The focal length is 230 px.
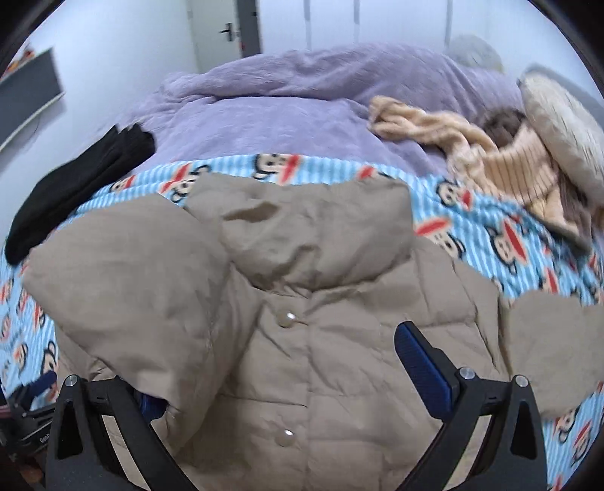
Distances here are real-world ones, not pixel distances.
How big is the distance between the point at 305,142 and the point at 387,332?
361 mm

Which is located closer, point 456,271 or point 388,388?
point 388,388

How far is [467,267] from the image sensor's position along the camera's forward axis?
0.237 m

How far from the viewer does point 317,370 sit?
0.185 meters

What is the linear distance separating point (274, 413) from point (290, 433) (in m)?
0.023

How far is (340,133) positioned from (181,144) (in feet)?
1.179

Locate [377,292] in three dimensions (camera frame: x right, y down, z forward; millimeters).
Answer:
(79, 33, 213)

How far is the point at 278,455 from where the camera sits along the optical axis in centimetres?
13.6

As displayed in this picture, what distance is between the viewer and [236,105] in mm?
549

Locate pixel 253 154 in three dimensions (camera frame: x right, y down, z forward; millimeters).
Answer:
(-70, -174, 361)

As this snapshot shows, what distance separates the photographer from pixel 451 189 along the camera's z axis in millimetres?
322

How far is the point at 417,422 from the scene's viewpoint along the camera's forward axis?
0.144m

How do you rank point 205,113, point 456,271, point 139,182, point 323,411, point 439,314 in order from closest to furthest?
point 323,411 < point 439,314 < point 456,271 < point 139,182 < point 205,113

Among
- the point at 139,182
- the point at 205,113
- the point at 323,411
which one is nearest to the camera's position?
the point at 323,411

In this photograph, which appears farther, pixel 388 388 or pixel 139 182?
pixel 139 182

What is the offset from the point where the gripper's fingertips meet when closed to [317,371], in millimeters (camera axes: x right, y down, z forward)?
(18, 62, 56)

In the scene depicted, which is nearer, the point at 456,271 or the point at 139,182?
the point at 456,271

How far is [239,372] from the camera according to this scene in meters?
0.181

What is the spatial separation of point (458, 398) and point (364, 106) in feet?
2.125

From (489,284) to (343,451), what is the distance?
0.264 metres

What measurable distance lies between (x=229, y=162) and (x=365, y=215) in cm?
24.9

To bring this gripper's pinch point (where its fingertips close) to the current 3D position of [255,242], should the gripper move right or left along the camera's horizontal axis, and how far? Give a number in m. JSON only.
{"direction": "left", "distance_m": 0.039}

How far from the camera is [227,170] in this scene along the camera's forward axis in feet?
1.113

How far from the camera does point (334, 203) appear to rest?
0.822 feet

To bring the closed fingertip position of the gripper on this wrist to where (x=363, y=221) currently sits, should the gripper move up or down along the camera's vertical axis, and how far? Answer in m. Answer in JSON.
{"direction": "up", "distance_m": 0.073}

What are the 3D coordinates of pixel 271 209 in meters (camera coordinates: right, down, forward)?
(-0.025, -0.050, 0.238)

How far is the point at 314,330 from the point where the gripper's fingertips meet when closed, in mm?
83
